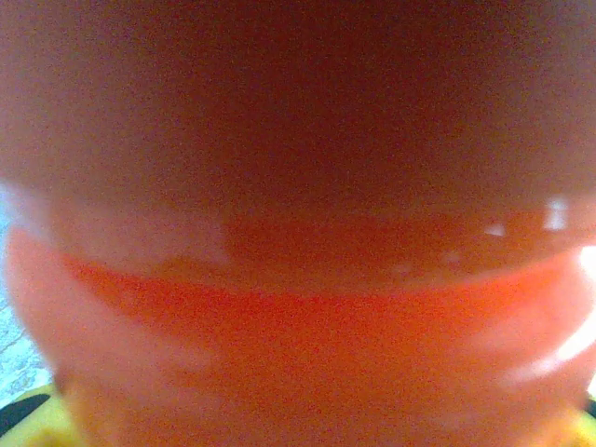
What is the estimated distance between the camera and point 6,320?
42.9 centimetres

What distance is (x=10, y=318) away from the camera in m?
0.432

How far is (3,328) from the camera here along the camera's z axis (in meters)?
0.421
